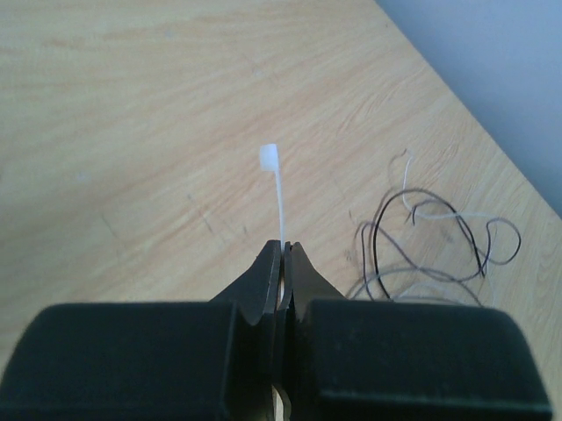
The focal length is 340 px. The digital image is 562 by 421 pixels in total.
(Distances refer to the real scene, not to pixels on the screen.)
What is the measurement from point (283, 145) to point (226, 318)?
30.5 cm

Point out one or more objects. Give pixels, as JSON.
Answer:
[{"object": "zip tie", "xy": [281, 206]}]

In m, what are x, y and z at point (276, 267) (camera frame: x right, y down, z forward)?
(-0.002, 0.018, 0.109)

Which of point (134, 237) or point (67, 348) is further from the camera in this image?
point (134, 237)

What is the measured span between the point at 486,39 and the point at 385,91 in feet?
0.87

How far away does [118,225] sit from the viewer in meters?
0.22

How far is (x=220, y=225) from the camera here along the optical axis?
261 mm

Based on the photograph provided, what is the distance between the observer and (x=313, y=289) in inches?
3.53

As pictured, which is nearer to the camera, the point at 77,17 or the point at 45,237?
the point at 45,237

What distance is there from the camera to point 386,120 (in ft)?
1.46

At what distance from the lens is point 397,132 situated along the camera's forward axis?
0.45m

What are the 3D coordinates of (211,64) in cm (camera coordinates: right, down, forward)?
(-6.8, -14.2, 33.0)

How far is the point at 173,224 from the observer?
24.3 centimetres

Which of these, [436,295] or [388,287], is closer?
[388,287]

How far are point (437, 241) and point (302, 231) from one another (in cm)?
18.5

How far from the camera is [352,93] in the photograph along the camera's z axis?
1.419ft

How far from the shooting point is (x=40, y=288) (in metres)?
0.19

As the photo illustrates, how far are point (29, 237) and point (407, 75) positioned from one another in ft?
1.75
